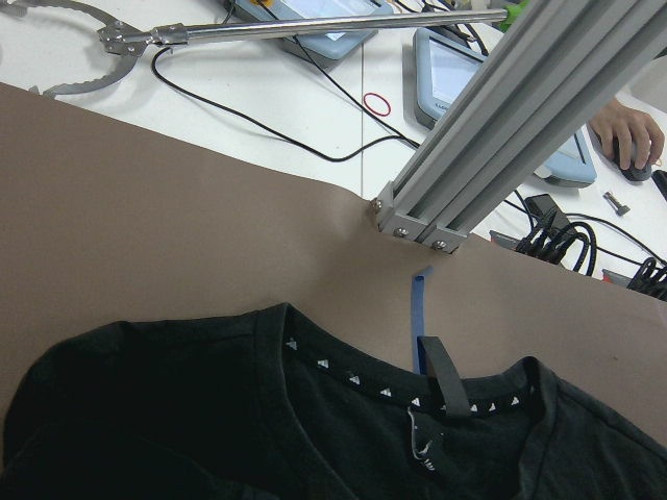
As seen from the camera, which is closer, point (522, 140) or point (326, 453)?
point (326, 453)

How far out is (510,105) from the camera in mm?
266

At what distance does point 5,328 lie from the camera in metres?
0.22

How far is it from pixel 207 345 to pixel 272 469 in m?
0.07

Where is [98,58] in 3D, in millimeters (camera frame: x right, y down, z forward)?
(-236, -195, 485)

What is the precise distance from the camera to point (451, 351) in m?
0.32

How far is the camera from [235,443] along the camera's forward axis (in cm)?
23.1

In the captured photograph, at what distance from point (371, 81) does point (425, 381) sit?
1.601ft

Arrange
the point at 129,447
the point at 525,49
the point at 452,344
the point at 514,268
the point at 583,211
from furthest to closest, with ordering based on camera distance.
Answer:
the point at 583,211 > the point at 514,268 > the point at 452,344 > the point at 525,49 > the point at 129,447

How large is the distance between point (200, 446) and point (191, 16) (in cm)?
53.3

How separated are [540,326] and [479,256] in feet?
0.23

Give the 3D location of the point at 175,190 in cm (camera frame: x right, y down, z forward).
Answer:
(-9.9, -3.9, 30.4)

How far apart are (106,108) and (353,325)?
1.069 feet

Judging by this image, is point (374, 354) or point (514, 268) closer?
point (374, 354)

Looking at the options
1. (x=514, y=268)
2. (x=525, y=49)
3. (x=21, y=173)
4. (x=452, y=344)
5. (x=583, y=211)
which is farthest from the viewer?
(x=583, y=211)

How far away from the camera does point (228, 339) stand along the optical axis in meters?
0.26

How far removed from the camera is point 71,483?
175 mm

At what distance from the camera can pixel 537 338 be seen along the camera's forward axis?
1.189ft

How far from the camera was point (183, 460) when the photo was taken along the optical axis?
213mm

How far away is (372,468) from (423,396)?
0.182 ft

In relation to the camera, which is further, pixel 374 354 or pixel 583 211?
pixel 583 211

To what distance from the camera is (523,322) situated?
366 mm

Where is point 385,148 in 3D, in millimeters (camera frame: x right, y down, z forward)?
(63, -129, 598)
